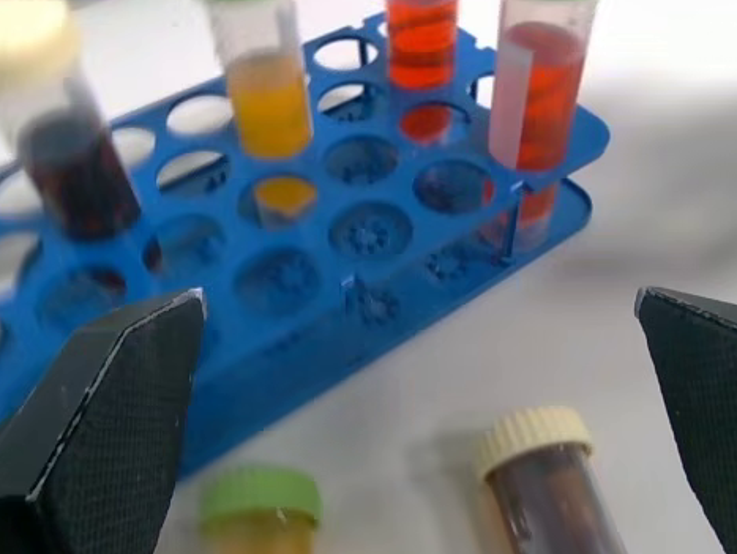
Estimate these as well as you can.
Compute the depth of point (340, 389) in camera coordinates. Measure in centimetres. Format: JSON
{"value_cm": 21.9}
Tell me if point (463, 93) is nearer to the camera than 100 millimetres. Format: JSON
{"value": false}
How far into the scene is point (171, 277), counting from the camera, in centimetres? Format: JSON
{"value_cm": 20.0}
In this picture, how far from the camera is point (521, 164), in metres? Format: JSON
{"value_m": 0.217}
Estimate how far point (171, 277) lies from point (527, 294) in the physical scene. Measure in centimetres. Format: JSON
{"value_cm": 13.1}
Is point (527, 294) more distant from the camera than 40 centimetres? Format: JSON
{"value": false}
